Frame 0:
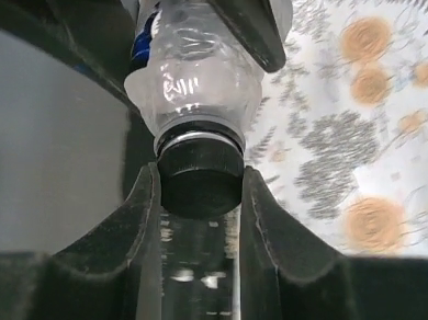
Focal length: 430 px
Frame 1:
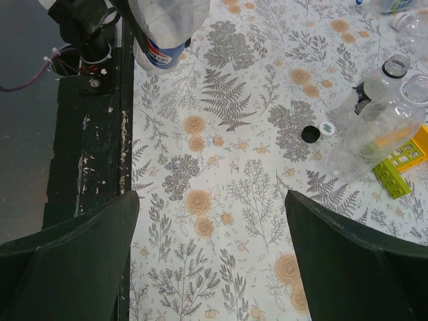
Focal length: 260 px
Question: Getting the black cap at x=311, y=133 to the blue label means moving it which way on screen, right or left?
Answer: Left.

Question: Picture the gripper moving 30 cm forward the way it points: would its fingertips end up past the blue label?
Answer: Yes.

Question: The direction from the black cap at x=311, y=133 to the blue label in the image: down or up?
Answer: Up.

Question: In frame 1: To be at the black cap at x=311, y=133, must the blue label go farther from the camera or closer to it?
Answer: Farther.

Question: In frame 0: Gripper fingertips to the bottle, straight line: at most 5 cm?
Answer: Yes.

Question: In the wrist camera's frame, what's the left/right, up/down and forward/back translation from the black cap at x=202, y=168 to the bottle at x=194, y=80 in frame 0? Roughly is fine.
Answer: 0 cm to the left; 3 cm up; 2 cm forward.

